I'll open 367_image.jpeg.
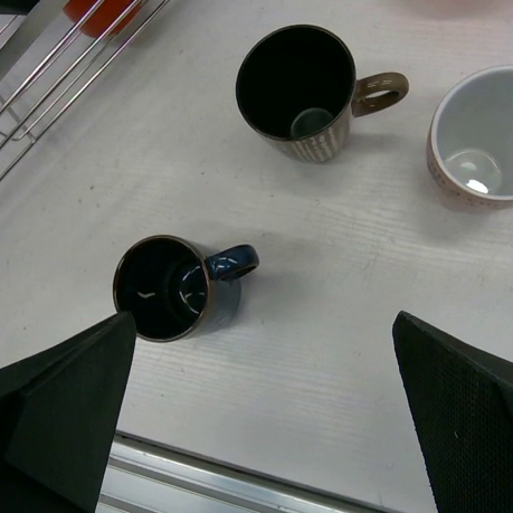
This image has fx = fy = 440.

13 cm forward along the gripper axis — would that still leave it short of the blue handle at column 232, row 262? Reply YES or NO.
NO

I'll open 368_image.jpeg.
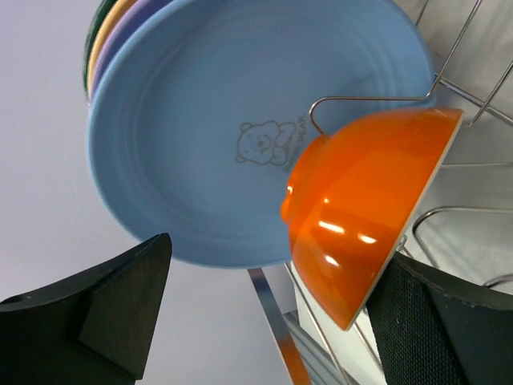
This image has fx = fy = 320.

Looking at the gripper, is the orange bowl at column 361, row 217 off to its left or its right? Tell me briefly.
Right.

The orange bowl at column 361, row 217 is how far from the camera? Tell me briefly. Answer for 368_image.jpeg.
About 11.8 cm from the camera.

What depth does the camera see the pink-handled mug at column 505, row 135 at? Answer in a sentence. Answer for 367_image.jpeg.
It's 25.2 cm away.

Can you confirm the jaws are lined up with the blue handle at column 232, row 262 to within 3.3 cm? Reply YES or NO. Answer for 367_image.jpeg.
NO

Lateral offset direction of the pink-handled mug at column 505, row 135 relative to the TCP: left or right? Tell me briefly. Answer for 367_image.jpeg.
The pink-handled mug at column 505, row 135? right.

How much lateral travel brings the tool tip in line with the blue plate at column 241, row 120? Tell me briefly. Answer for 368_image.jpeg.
1.1 cm left or so.

